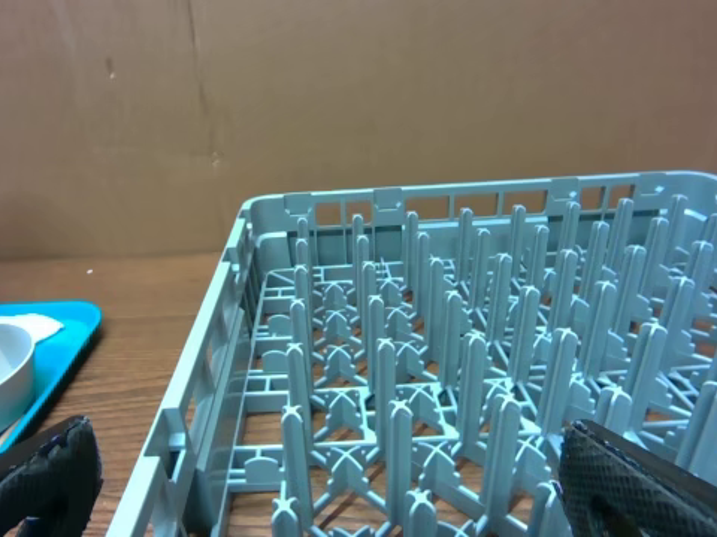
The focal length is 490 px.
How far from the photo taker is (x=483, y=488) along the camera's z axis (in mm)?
266

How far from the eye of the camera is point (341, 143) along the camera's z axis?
580 mm

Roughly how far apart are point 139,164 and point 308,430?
1.384 feet

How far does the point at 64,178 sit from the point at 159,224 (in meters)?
0.126

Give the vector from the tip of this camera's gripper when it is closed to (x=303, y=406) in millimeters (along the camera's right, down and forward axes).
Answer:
(-30, 57, 225)

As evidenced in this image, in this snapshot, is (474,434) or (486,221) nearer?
(474,434)

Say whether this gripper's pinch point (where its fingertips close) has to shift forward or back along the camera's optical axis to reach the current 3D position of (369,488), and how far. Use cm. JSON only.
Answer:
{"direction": "forward", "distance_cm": 18.9}

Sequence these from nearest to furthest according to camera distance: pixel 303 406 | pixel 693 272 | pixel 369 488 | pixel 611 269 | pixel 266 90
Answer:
pixel 369 488, pixel 303 406, pixel 693 272, pixel 611 269, pixel 266 90

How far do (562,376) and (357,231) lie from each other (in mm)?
241

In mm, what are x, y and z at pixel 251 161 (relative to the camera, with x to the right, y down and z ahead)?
(-131, -130, 583)

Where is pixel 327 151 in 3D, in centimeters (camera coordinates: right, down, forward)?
(-3.8, -14.1, 58.3)

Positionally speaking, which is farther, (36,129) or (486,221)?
(36,129)

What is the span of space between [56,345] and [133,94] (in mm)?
294

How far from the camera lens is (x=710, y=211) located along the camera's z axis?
48.0 centimetres

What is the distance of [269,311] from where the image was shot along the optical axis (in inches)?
18.21

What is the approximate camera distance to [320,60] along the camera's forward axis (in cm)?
53.7

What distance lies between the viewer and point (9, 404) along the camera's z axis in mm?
329

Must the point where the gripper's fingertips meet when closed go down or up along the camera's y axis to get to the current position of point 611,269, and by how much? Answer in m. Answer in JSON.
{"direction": "up", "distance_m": 0.034}

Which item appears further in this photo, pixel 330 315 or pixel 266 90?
pixel 266 90

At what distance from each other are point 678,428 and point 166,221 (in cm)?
56.1

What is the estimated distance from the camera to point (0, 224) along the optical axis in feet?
1.977

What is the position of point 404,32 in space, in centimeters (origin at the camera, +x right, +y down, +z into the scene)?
(4.9, -25.8, 52.9)

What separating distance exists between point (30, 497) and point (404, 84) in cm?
55.1

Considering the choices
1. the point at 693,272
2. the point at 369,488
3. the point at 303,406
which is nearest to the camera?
the point at 369,488

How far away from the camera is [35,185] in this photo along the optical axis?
1.906ft

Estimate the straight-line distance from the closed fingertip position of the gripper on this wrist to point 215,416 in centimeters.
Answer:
20.8

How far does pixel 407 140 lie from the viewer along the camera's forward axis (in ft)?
1.914
